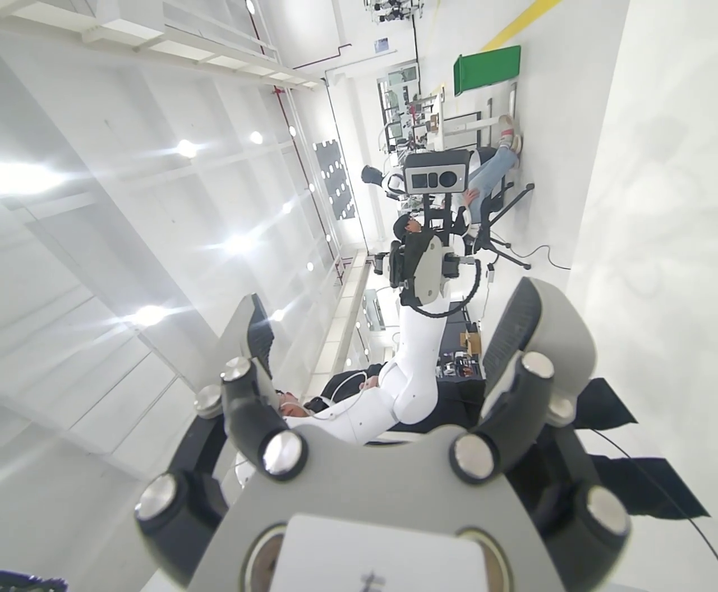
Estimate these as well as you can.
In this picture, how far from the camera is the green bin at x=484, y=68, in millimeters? Around 1922 mm
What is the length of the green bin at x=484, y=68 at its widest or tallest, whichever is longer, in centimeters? Around 50.3 cm
